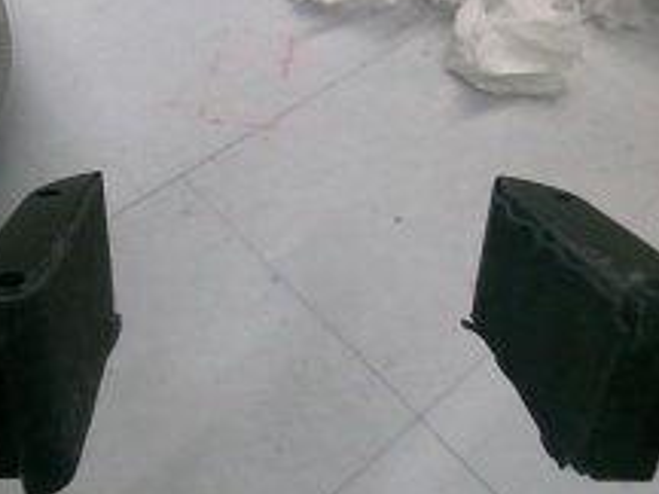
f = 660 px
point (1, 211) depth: 17.3 cm.
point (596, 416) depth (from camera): 8.5 cm.
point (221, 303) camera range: 16.7 cm.
